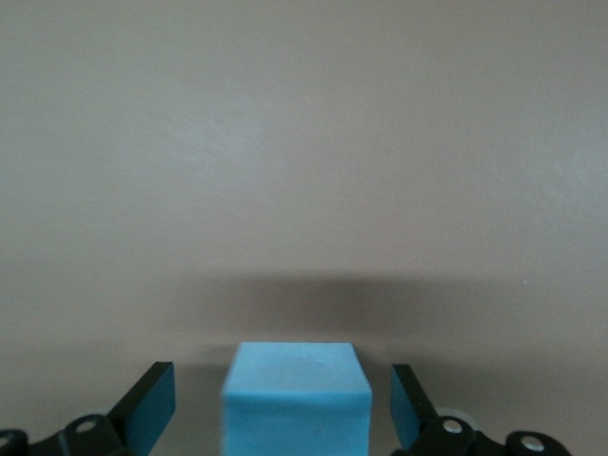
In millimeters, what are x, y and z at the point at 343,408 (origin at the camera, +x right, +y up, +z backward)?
(13, -65, -134)

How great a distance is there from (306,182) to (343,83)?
0.176 feet

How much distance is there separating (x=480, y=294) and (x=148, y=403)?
0.165m

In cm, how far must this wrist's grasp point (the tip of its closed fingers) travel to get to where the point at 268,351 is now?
1.6

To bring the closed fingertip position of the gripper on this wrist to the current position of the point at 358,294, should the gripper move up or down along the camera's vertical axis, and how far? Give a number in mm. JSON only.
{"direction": "up", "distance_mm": 30}

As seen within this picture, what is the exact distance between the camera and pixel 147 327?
0.630 feet

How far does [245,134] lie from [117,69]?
7.0cm

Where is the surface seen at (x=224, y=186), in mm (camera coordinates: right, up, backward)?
(-42, 23, -188)

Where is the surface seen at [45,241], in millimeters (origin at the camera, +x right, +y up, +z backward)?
(-134, -5, -186)

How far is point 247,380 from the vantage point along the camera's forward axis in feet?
0.472

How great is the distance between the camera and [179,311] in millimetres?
192

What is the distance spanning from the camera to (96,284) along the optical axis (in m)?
0.189

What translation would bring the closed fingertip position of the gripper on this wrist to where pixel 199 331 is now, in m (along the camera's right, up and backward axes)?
(-0.046, 0.010, -0.029)

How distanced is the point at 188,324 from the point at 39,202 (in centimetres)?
9.7

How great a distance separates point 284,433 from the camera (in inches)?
5.27

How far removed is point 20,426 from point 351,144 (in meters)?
0.227

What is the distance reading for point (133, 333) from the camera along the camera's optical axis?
192 millimetres

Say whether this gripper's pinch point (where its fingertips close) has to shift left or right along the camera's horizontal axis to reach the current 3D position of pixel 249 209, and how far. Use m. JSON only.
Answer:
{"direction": "left", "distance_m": 0.019}

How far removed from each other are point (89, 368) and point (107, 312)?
32 mm

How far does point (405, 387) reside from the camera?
0.127 meters

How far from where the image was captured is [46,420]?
7.62 inches

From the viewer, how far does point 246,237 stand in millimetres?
190
